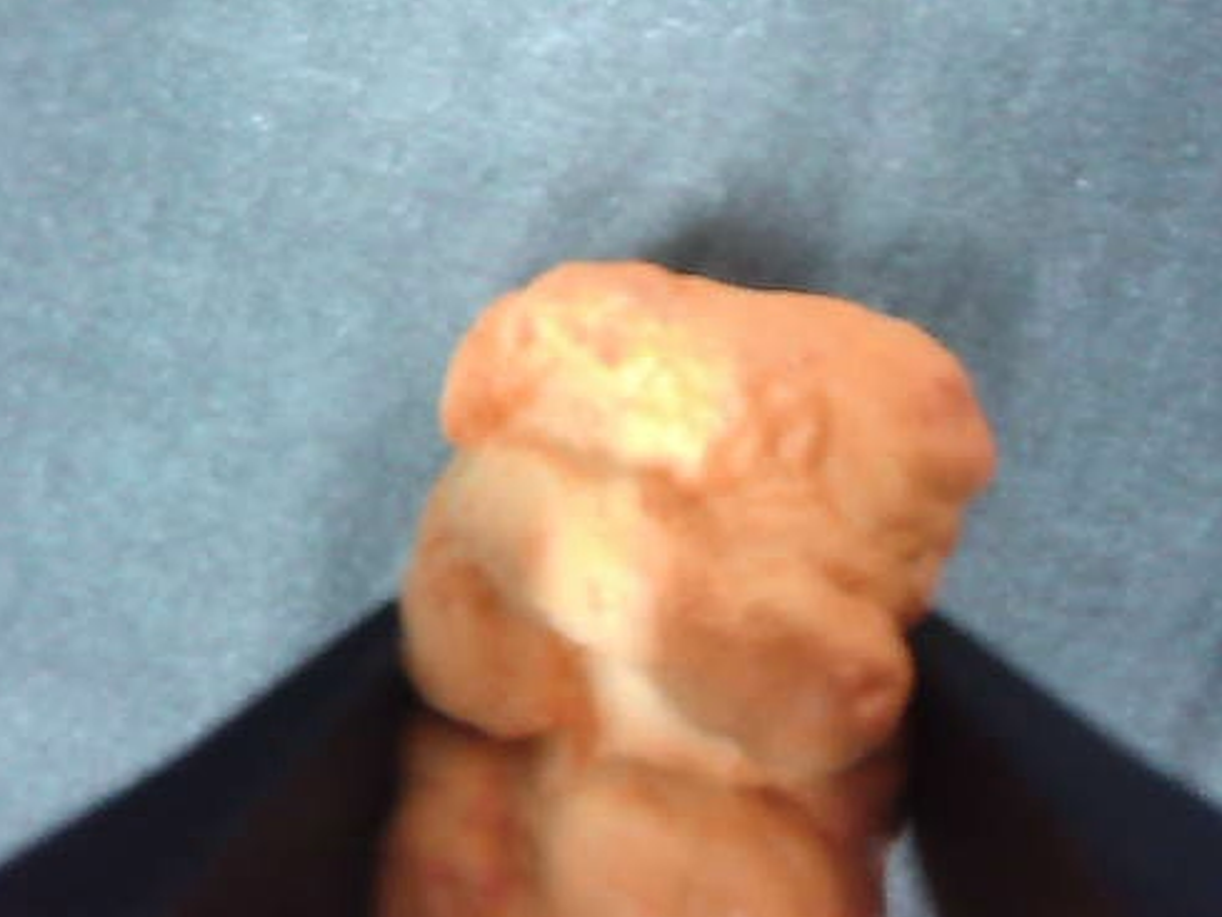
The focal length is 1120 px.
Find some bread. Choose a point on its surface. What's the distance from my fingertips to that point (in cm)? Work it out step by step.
Where the fingertips would meet: pixel (656, 624), depth ≈ 12.3 cm
Bread: pixel (690, 510), depth ≈ 9.3 cm
Ahead = object depth − fingertip depth = 9.3 − 12.3 = -3.0 cm
Right of the fingertips ≈ 0.3 cm
Down from the fingertips ≈ -1.7 cm
Straight-line distance = √(ahead² + right² + down²) = √((-3.0)² + 0.3² + (-1.7)²) = 3.5 cm
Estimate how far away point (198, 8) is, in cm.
15.0
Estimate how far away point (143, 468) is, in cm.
14.5
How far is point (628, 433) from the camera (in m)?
0.095
